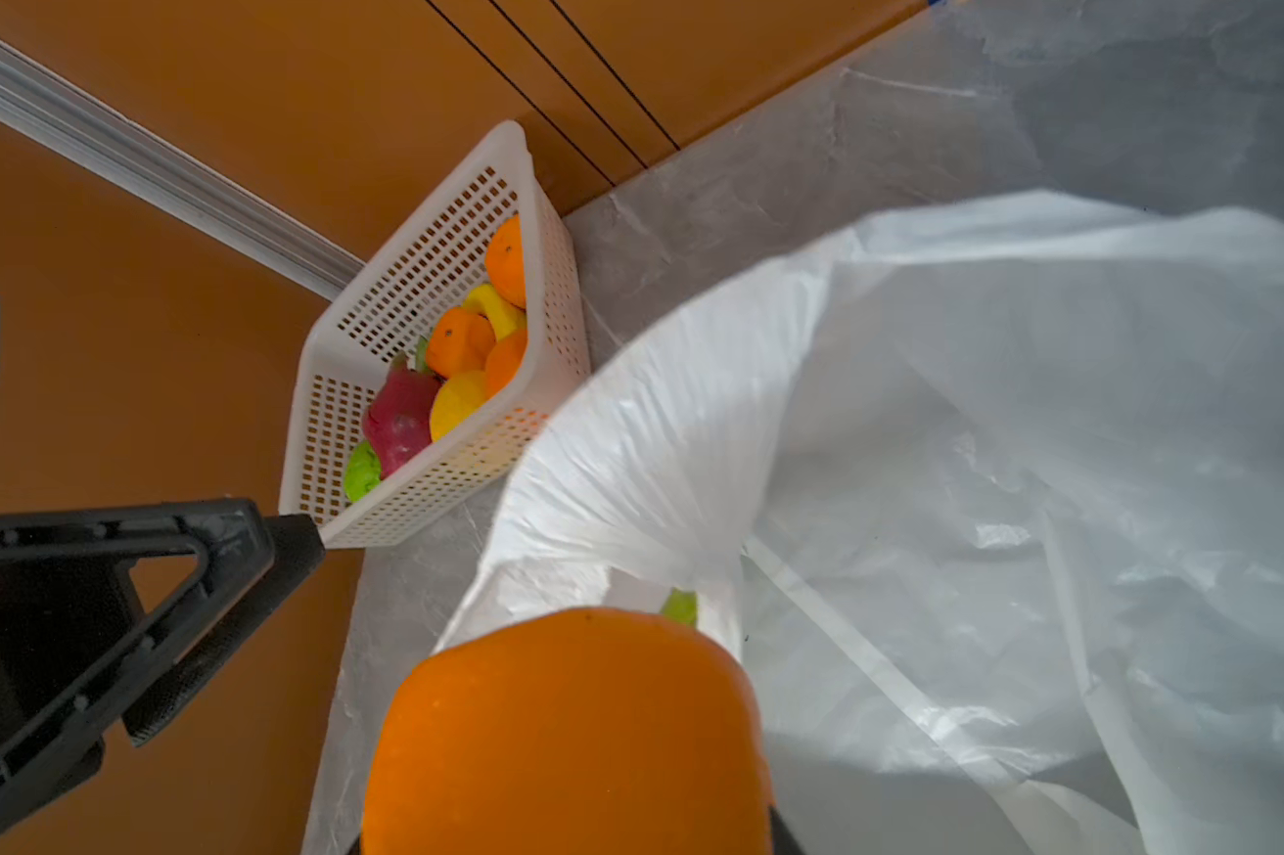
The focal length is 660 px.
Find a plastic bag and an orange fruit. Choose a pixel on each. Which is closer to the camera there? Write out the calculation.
Plastic bag: pixel (1151, 615), depth: about 25.9 cm
Orange fruit: pixel (505, 277), depth: about 57.0 cm
Depths: 25.9 < 57.0
Answer: plastic bag
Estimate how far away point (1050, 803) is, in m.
0.263
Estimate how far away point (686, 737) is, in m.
0.072
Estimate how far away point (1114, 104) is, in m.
0.327
